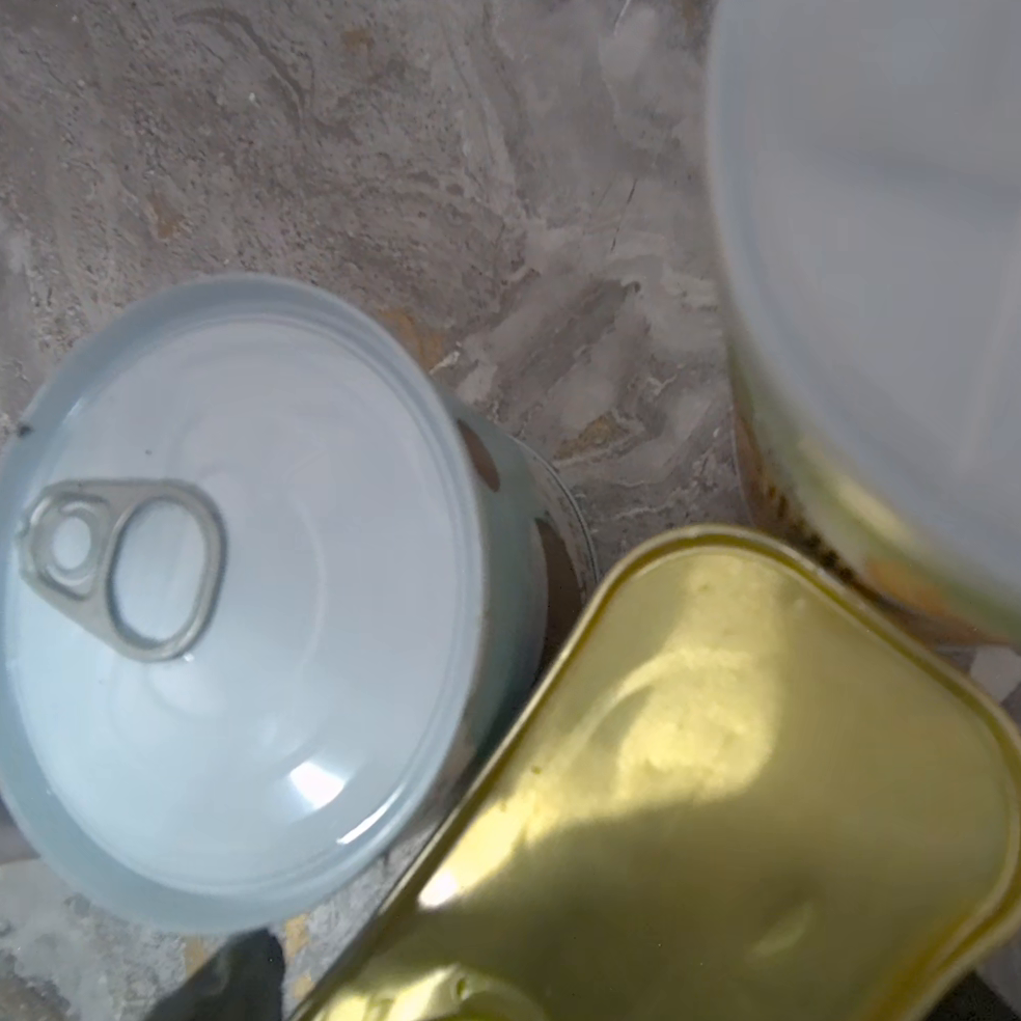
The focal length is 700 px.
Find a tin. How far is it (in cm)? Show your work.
Location: (284, 568)
Endpoints: (39, 852), (422, 373)
Size in pixels = √((422 − 39)² + (852 − 373)²) = 613 px
Physical size ≈ 7.5 cm
Depth = focal length × physical size / size in pixels = 700 × 7.5 / 613 = 8.6 cm
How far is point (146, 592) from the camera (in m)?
0.089
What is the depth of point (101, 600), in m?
0.090
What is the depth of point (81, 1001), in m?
0.156
